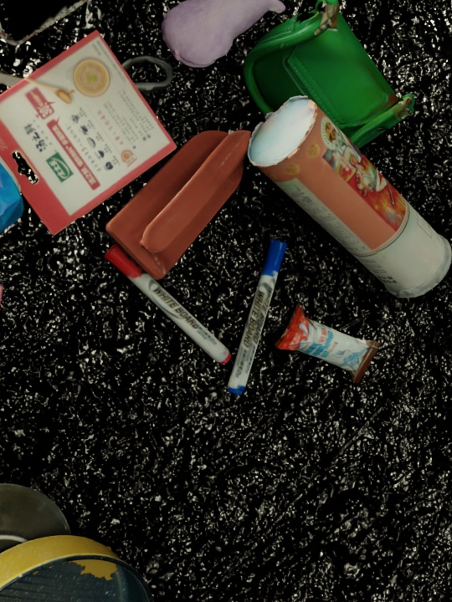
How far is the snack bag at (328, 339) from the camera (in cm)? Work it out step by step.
Edge pixels: (287, 326), (369, 364)
Real size: about 8.5 cm
Size in the image = sqrt((369 - 287)^2 + (364 - 326)^2) = 90 px
Focal length: about 770 px
Distance = focal length * real size / size in the image = 770 * 8.5 / 90 = 72.7 cm
